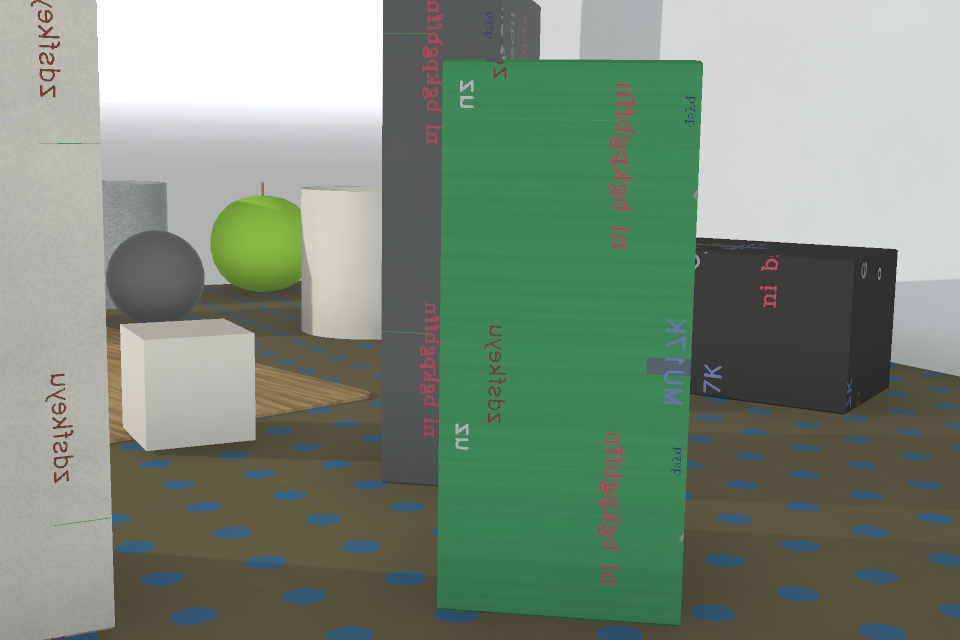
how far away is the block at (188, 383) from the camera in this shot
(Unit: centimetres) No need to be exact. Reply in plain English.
From where the picture was taken, the block at (188, 383) is about 47 cm away.
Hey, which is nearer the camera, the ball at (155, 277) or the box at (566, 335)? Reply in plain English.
The ball at (155, 277) and the box at (566, 335) differ in depth, and the closer of them is the box.
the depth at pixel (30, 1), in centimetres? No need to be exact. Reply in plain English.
Measured from the camera, pixel (30, 1) is 27 cm away.
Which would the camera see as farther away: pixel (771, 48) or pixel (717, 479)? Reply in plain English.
Out of pixel (771, 48) and pixel (717, 479), the one further from the camera is pixel (771, 48).
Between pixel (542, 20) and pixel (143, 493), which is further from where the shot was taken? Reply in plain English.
Of pixel (143, 493) and pixel (542, 20), the one sitting further away is pixel (542, 20).
